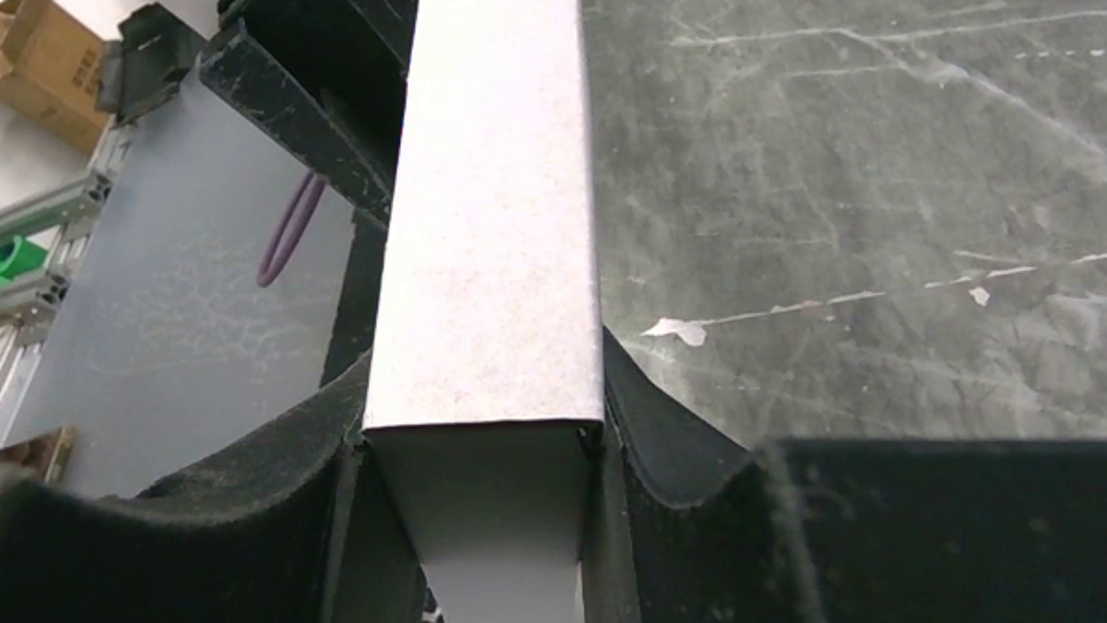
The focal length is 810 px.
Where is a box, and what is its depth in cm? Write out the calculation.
Location: (28, 62)
Edges: (21, 112), (67, 13)
Span in the image = sqrt((67 - 21)**2 + (112 - 13)**2) = 109 px
True span ~ 35.3 cm
Depth = focal length * true span / span in the image = 810 * 35.3 / 109 = 262.3 cm
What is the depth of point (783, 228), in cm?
39.6
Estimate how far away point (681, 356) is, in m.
0.390
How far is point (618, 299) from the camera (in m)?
0.427
